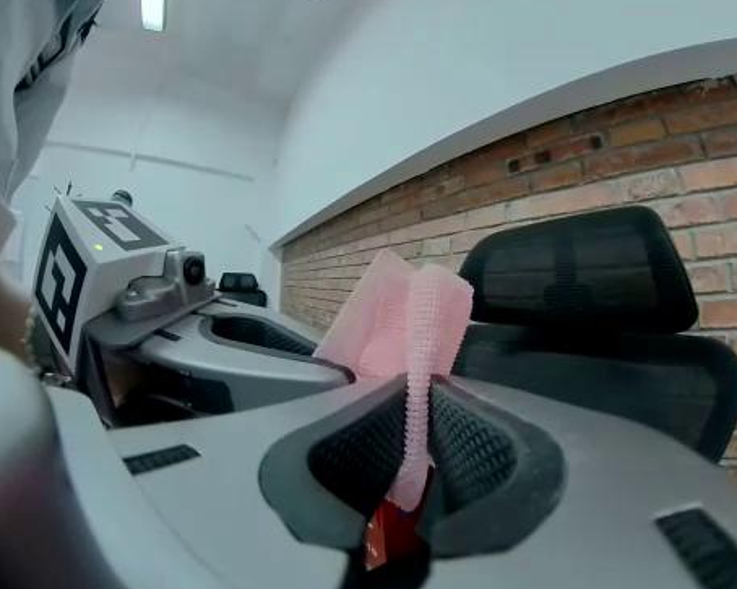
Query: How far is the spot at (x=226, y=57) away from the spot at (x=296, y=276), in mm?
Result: 2261 mm
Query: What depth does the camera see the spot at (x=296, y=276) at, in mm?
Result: 1967 mm
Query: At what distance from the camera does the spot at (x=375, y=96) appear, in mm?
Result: 756 mm
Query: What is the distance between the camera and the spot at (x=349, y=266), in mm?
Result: 1178 mm
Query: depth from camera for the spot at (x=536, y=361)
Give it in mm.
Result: 377 mm
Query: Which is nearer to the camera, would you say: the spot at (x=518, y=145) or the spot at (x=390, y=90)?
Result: The spot at (x=518, y=145)
